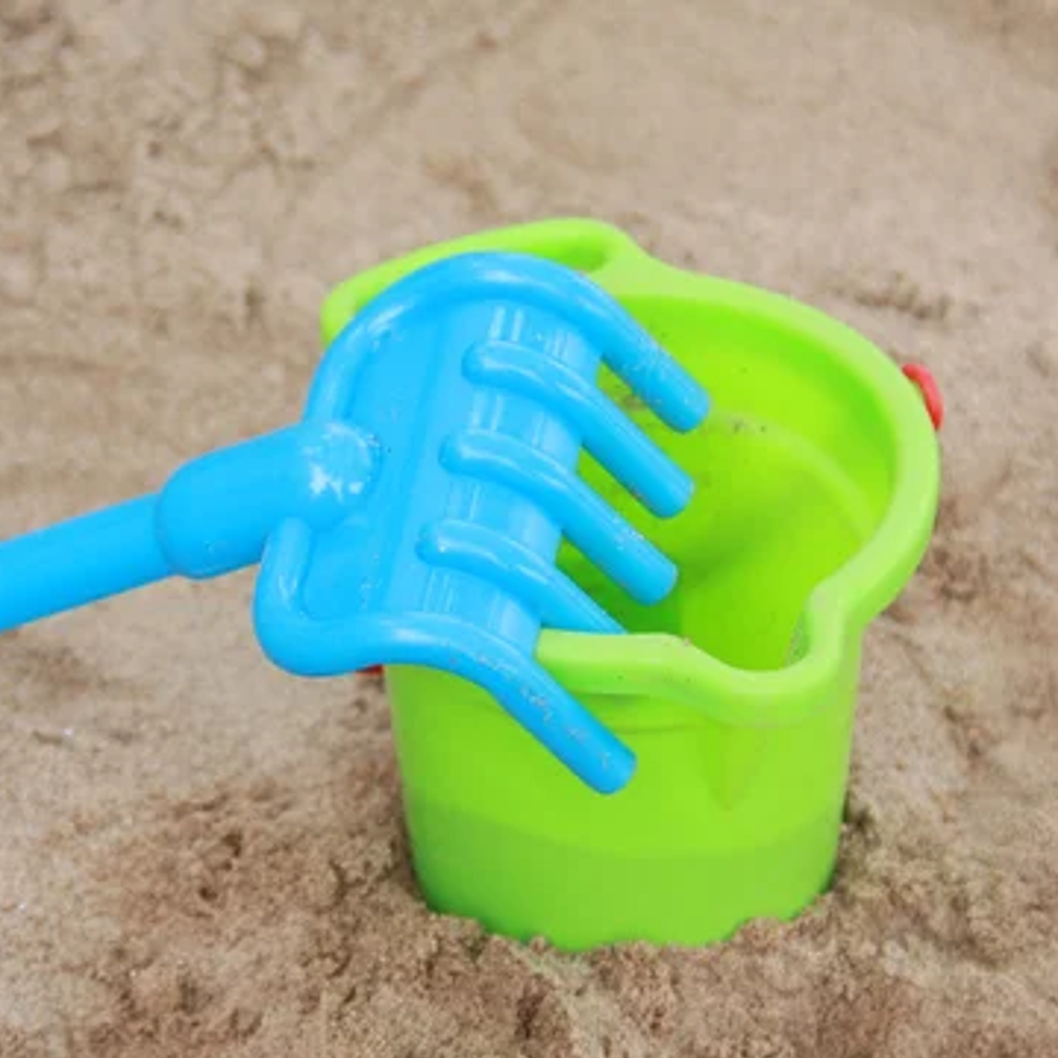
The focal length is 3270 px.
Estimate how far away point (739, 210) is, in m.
1.09
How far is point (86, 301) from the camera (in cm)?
106.3
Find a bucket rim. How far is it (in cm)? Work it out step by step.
Pixel: (833, 595)
Edges: (533, 224), (850, 671)
Span in the image = √((850 − 533)² + (671 − 224)²) = 548 px
True span ≈ 13.1 cm
Distance from the camera = focal length × true span ÷ span in the image = 3270 × 13.1 ÷ 548 = 78.2 cm
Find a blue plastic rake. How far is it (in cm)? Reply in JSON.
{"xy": [345, 518], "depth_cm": 81.5}
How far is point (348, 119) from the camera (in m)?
1.11
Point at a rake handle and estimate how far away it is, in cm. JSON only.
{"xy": [45, 568], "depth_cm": 85.9}
